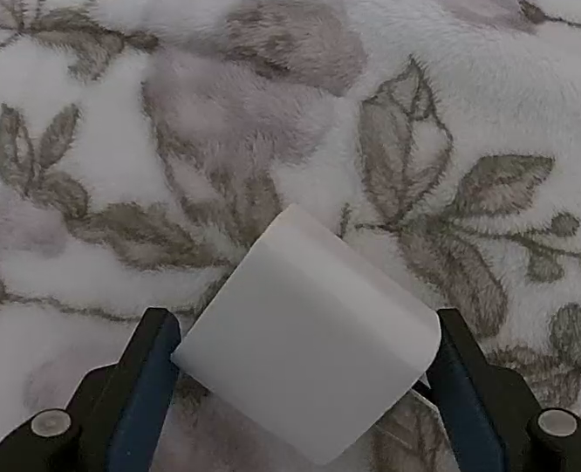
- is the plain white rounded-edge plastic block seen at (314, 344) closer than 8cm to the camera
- nope
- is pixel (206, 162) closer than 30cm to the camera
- yep
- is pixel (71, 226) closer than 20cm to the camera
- yep
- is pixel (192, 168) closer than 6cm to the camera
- nope
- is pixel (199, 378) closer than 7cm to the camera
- nope
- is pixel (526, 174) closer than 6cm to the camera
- nope
